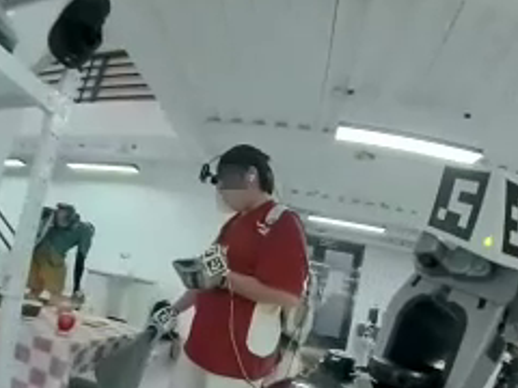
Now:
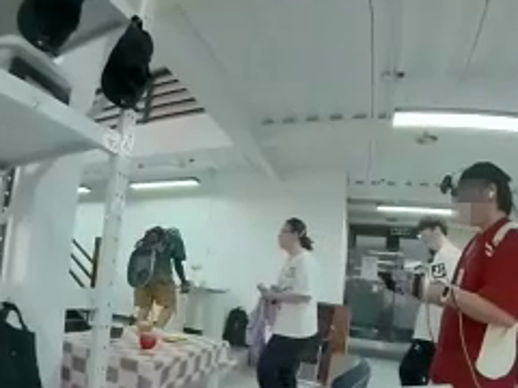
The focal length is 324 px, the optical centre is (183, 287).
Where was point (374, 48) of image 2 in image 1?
[329, 63]
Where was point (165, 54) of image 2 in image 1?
[123, 34]
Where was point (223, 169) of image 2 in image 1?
[163, 160]
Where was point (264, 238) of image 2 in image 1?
[194, 234]
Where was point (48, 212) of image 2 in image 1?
out of view
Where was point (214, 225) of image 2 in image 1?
[146, 215]
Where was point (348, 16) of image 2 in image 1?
[310, 27]
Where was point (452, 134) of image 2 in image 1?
[389, 155]
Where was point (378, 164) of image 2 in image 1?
[315, 176]
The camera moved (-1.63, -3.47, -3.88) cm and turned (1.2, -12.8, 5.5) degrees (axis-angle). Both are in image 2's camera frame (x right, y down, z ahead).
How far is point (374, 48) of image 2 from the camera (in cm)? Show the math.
In image 1: (329, 63)
Lens distortion: too large to triangulate
Depth by eye ≈ 184.4 cm
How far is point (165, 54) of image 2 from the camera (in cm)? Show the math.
In image 1: (123, 34)
Lens distortion: too large to triangulate
Depth by eye ≈ 191.2 cm
